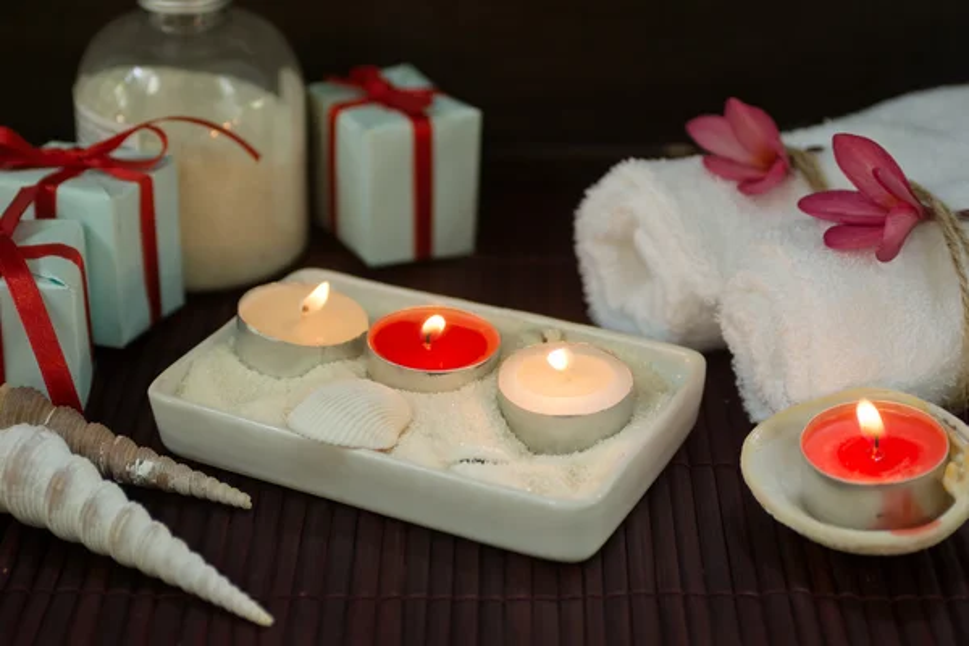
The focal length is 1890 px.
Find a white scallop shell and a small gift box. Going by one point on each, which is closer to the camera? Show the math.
White scallop shell: at (352, 415), depth ~ 52.2 cm
Small gift box: at (396, 165), depth ~ 64.4 cm
Depths: 52.2 < 64.4
Answer: white scallop shell
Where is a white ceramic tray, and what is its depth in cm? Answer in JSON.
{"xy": [430, 483], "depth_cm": 51.0}
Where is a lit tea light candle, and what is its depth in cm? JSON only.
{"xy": [876, 465], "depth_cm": 50.5}
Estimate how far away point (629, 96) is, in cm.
72.2
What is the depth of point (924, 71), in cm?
71.1
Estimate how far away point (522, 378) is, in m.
0.544
